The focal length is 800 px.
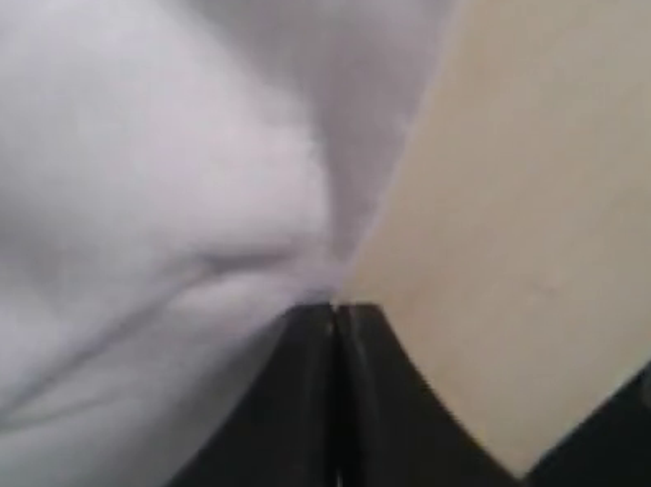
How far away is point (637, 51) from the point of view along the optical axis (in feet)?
0.369

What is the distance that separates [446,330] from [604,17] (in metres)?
0.060

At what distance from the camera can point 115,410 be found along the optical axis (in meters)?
0.121

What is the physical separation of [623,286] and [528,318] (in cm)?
1.8

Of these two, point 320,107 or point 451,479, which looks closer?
point 451,479

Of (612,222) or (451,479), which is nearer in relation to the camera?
(451,479)

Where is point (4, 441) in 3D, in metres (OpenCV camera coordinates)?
(-0.044, 0.027, 0.116)

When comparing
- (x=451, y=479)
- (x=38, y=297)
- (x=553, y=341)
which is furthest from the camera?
(x=553, y=341)

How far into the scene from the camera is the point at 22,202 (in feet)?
0.314

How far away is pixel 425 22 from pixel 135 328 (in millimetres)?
57

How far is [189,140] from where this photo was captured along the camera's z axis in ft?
0.326

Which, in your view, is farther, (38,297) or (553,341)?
(553,341)

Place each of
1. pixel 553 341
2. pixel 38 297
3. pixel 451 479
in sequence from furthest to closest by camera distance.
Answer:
pixel 553 341, pixel 38 297, pixel 451 479

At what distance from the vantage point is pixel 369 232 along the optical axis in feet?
0.402

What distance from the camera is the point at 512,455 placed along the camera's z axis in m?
0.171

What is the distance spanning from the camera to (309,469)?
0.078m

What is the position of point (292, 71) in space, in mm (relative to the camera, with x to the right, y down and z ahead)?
(-4, -22, 101)

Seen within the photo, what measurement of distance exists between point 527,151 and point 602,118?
12 mm

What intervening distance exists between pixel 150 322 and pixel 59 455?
2.4cm

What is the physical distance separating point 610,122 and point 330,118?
1.73 inches

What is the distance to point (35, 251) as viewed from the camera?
0.329 feet

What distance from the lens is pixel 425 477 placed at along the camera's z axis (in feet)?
0.250

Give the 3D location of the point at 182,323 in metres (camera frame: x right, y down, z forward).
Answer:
(-0.020, 0.011, 0.116)
